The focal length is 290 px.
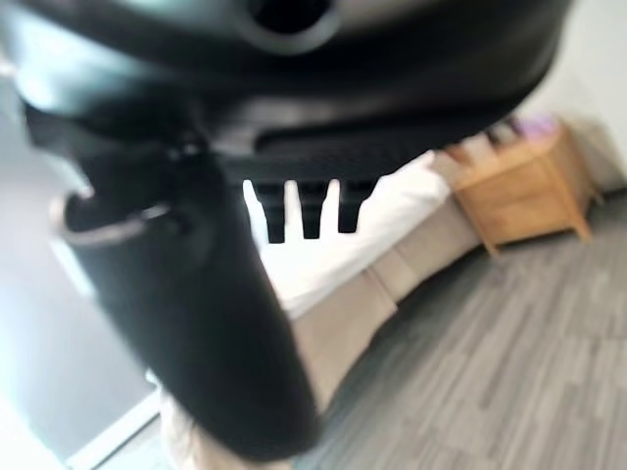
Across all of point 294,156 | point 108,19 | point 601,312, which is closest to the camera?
point 108,19

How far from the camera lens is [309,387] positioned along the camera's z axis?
0.282ft

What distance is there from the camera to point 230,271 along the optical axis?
0.064 m

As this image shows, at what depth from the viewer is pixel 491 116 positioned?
5.8 centimetres

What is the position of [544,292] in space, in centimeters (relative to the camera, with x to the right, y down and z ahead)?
(89.3, 17.7, 112.6)

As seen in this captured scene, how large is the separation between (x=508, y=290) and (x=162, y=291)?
145.8cm

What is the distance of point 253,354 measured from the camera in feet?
0.229

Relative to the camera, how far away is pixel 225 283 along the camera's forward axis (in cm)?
6.4

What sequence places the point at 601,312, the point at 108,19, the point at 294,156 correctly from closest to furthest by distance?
the point at 108,19
the point at 294,156
the point at 601,312

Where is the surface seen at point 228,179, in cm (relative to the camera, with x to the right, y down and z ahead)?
(-1.9, -1.5, 6.6)

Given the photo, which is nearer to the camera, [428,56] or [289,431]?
[428,56]

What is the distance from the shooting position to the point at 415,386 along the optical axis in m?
1.064

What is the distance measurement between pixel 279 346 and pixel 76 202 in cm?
5.3

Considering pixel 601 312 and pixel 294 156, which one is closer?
pixel 294 156

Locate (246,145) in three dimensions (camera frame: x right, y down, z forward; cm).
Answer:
(-1.3, -2.1, 6.0)

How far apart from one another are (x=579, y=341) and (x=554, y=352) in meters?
0.079

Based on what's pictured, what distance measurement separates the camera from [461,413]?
90.0 cm

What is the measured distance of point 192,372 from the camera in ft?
0.218

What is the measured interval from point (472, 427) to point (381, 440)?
28.3cm

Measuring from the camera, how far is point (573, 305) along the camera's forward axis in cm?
100.9

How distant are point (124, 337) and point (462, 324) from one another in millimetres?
1344

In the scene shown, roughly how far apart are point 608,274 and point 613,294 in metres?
0.112
